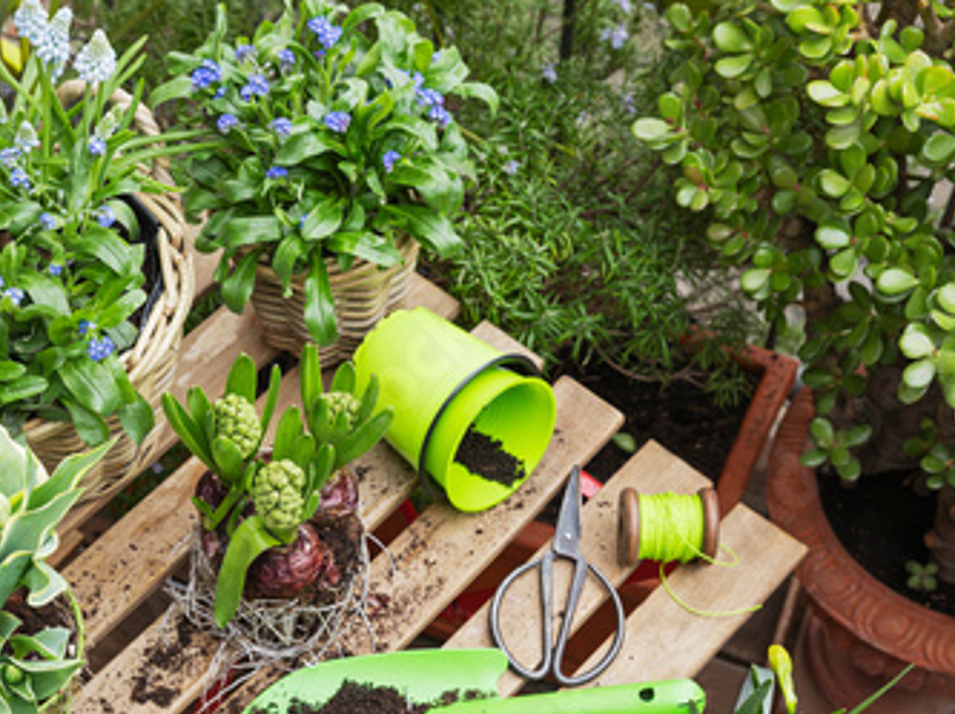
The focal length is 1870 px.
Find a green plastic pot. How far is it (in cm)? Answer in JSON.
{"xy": [457, 402], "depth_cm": 122.8}
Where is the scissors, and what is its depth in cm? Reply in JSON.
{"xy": [546, 597], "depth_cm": 125.6}
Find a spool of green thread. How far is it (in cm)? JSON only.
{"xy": [669, 526], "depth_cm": 124.5}
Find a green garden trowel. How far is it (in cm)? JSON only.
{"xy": [443, 712], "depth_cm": 121.2}
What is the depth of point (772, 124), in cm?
129.7
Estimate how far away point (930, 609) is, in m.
1.445
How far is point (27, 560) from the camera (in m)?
1.081
